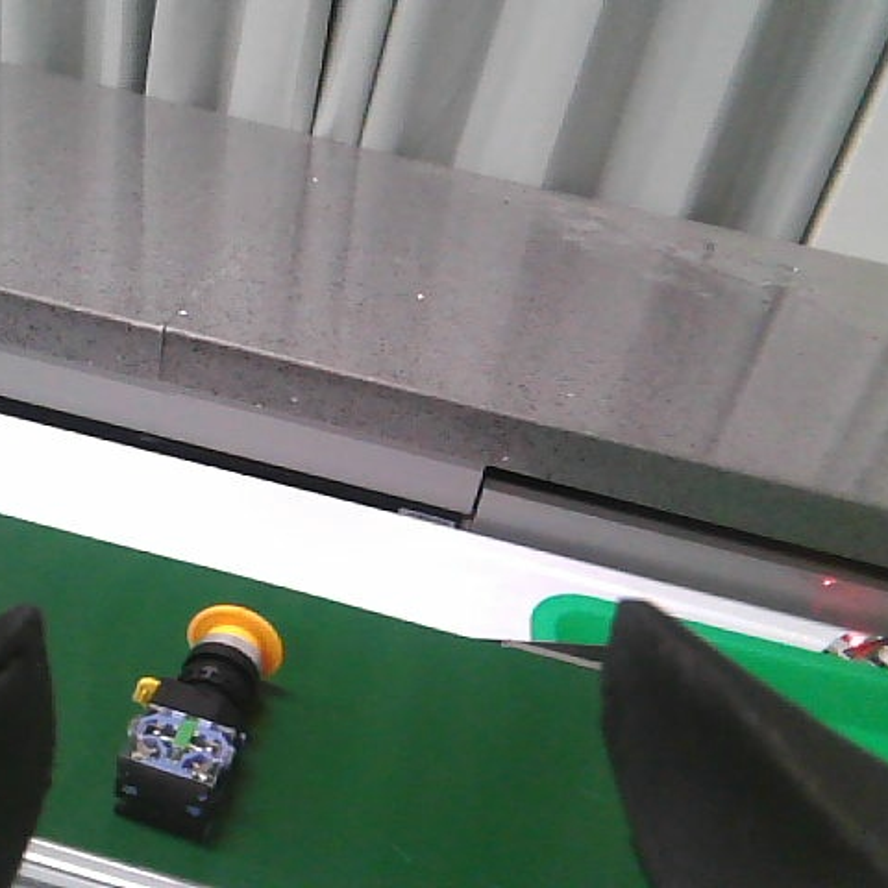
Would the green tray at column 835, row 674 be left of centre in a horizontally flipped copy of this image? Yes.
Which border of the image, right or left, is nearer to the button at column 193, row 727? Left.
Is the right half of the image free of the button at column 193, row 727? Yes.
